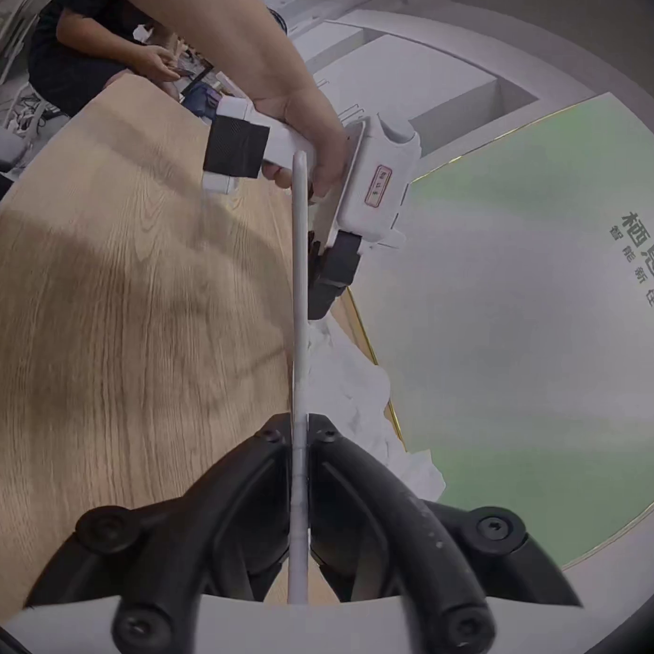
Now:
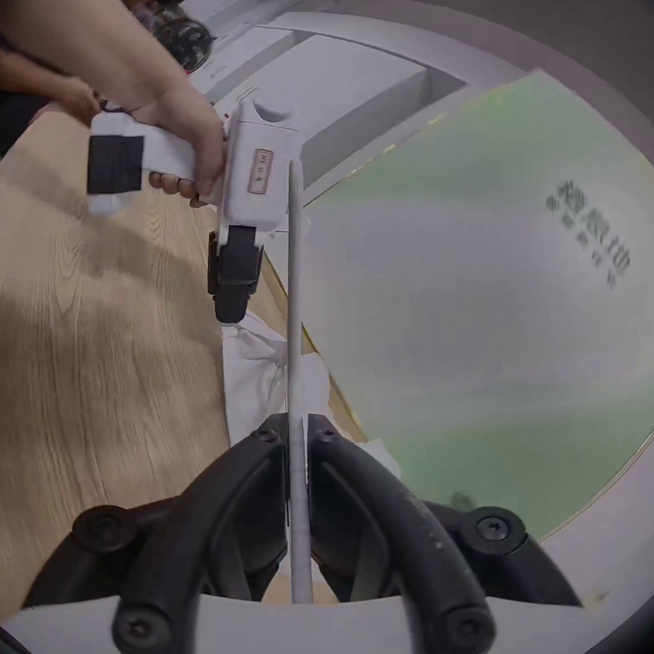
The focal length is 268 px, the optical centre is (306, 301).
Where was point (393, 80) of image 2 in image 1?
[465, 89]
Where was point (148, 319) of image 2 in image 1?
[224, 285]
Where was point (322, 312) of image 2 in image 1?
[381, 310]
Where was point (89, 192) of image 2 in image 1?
moved
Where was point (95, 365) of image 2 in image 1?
[167, 319]
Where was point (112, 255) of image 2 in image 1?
[193, 217]
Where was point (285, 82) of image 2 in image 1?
[356, 80]
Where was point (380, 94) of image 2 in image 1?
[452, 101]
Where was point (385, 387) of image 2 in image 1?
[433, 395]
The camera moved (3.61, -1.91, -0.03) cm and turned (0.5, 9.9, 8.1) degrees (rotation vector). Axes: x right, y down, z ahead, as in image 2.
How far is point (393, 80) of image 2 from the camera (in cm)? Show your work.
Same point in image 1: (465, 89)
Lens distortion: too large to triangulate
Depth ≈ 148.1 cm
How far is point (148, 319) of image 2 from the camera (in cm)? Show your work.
Same point in image 1: (224, 285)
Lens distortion: too large to triangulate
Depth ≈ 26.0 cm
